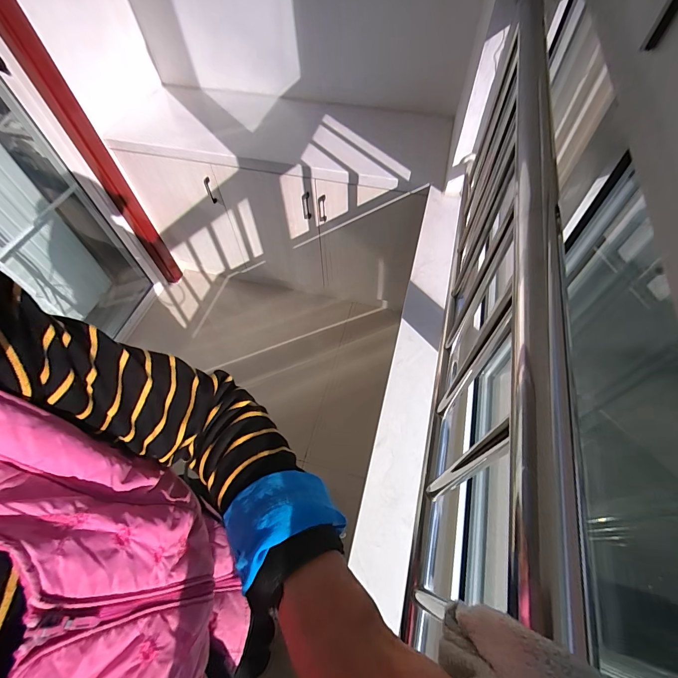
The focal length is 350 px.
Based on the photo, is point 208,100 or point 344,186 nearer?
point 344,186

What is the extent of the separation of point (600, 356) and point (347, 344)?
3.758 ft

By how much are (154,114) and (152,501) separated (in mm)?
1540

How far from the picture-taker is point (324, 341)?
1655 millimetres

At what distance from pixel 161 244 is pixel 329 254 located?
2.767 ft

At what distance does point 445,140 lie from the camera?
1323 millimetres

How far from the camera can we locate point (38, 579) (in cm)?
15.8

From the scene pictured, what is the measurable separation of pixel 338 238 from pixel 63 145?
1.003m

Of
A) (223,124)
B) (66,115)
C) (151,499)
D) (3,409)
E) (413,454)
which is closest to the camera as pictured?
(3,409)

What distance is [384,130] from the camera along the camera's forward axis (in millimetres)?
1361

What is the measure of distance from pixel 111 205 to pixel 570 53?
5.120ft

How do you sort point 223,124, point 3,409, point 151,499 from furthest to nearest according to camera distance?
point 223,124
point 151,499
point 3,409

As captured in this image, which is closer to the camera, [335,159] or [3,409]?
[3,409]

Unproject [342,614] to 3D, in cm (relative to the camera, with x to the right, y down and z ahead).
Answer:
(0.2, 15.4, 19.4)

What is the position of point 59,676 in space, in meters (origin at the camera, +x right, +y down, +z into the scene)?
(-0.129, 0.156, 0.161)

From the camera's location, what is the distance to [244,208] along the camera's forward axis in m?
1.372

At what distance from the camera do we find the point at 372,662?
175 millimetres

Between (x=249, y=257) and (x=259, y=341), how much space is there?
40.7 centimetres

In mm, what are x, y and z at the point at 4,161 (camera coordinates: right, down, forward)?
(-1158, -615, 1202)

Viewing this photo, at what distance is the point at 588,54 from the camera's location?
735mm

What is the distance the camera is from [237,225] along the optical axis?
4.808 ft

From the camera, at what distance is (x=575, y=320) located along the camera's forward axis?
50.1 centimetres

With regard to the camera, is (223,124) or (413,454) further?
(223,124)
